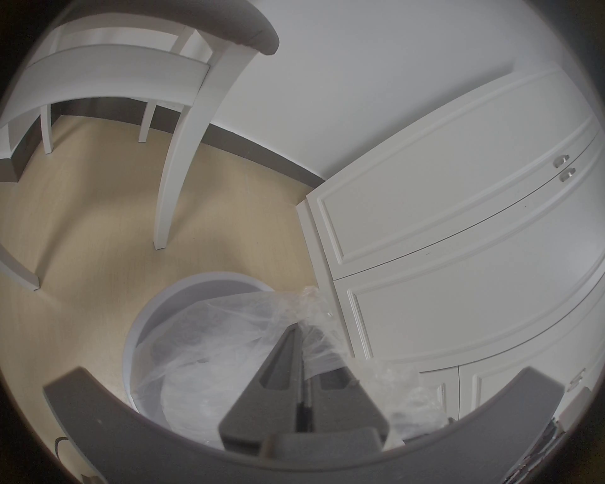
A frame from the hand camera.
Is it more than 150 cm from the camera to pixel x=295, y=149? no
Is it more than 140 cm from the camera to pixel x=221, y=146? no
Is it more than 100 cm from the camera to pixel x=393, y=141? no
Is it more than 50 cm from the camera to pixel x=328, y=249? yes
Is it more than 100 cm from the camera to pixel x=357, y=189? no
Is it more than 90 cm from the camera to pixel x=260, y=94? no
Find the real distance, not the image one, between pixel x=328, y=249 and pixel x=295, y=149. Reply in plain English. The distance separating pixel x=328, y=249 and pixel x=295, y=149 is roughly 51.6 cm.
